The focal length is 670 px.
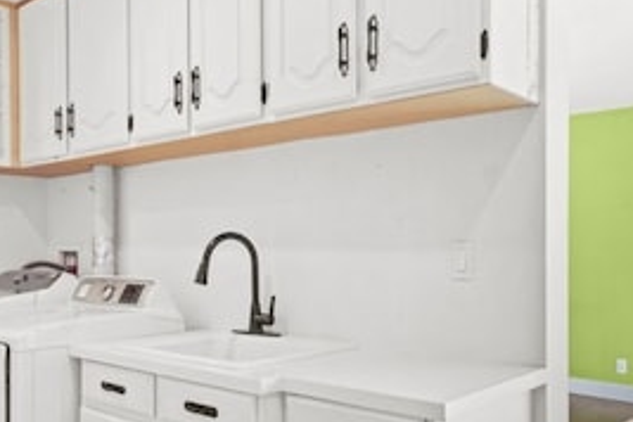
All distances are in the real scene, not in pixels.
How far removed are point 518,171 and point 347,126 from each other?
573 mm

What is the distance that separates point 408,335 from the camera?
2.07m

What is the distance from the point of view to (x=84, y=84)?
9.11 ft

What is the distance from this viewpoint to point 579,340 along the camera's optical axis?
541 cm

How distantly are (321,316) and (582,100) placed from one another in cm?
363

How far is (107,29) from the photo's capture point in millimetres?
2662

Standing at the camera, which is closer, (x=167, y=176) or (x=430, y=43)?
(x=430, y=43)

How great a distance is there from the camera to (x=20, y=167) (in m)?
3.19

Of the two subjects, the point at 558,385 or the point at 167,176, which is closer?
the point at 558,385

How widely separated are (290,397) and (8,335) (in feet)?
3.38

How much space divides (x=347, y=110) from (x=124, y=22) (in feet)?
3.83

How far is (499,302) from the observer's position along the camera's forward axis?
187 centimetres

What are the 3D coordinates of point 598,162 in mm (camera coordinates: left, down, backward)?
(-2277, -379, -5437)

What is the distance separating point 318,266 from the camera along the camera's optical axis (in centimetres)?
234

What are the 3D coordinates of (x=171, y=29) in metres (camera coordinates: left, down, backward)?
(0.51, -0.63, -2.36)

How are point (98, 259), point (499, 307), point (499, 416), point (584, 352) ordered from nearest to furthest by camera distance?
1. point (499, 416)
2. point (499, 307)
3. point (98, 259)
4. point (584, 352)

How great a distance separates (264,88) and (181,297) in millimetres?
1136

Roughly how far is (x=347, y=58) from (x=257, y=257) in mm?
946

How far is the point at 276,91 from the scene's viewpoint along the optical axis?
6.58 feet

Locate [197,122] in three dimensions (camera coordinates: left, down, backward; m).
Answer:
(0.40, -0.29, -2.26)

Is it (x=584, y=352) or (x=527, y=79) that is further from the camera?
(x=584, y=352)

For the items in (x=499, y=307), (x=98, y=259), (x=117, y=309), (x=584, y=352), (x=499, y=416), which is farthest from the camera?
(x=584, y=352)

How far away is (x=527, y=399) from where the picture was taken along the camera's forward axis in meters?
1.72
